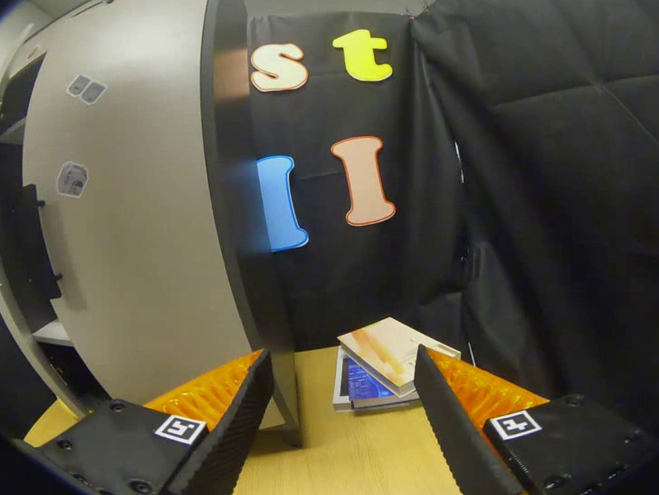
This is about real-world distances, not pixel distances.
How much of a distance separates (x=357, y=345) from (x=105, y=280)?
0.537m

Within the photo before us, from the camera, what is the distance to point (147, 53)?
8.36 inches

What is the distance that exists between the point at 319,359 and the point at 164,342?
54.1cm

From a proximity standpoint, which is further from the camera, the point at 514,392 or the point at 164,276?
the point at 164,276

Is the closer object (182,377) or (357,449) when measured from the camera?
(182,377)

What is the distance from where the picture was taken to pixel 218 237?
0.298 metres

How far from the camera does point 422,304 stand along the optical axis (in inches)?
36.00

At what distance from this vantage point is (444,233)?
2.825 feet

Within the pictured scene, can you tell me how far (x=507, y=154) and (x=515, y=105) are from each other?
0.149 m

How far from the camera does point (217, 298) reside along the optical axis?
30.8 centimetres

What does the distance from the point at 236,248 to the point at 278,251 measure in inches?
18.75

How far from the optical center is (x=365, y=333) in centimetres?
67.5

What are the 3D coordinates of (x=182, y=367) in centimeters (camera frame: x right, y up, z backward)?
(-18.8, -17.5, -30.2)

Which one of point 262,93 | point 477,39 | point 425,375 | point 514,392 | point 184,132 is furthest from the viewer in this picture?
point 262,93

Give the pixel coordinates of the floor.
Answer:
(340,480)

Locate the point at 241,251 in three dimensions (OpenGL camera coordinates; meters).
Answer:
(-0.108, -0.006, -0.338)

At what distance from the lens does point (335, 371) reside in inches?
27.24

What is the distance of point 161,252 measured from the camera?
276 mm
